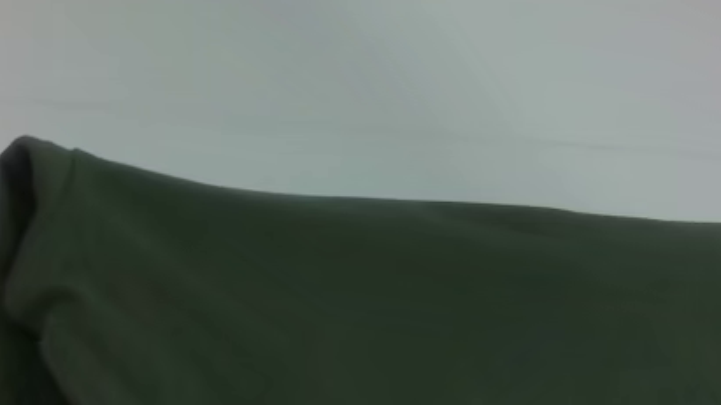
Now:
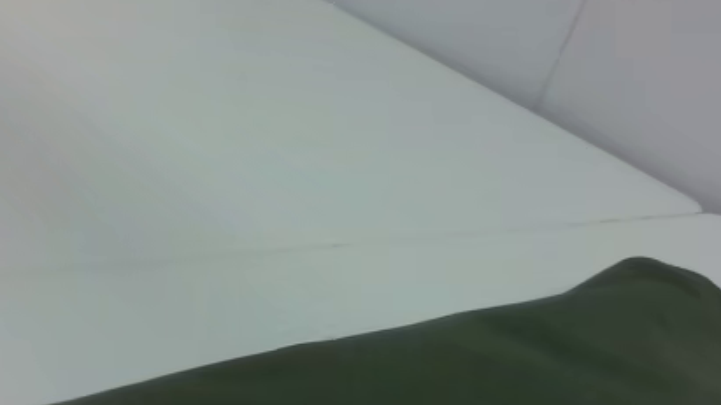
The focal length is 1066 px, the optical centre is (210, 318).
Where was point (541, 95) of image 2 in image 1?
out of view
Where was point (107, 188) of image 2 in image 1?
[365, 48]
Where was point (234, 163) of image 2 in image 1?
[499, 42]
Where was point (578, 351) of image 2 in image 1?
out of view
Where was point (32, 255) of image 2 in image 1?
[284, 107]
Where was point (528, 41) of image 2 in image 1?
out of view
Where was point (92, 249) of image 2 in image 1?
[345, 112]
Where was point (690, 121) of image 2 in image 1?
out of view
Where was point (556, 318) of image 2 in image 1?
out of view
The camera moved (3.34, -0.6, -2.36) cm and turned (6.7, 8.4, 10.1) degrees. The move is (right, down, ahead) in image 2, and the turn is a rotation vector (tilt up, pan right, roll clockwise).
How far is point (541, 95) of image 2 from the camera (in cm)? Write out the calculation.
Match in image 1: out of view, so can't triangulate
Depth by eye ≈ 101.3 cm
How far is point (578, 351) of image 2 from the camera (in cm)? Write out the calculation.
Match in image 1: out of view, so can't triangulate
Depth by eye ≈ 54.6 cm
